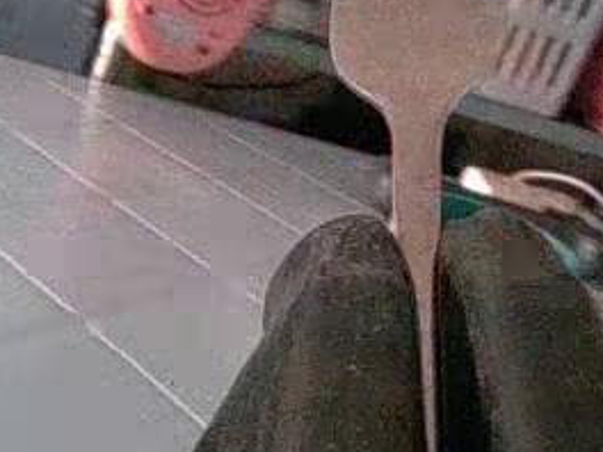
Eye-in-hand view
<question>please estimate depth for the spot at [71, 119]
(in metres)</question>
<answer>Approximately 0.694 m.</answer>
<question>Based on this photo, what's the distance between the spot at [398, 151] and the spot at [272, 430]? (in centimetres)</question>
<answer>Close to 5.3 cm.</answer>
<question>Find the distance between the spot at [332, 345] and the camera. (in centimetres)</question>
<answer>It's about 7.0 cm away.</answer>
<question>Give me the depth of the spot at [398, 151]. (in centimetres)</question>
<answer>Roughly 11.0 cm.</answer>
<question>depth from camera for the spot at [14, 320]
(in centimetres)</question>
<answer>About 38.8 cm from the camera.</answer>
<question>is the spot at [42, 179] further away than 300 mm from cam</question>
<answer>Yes.</answer>
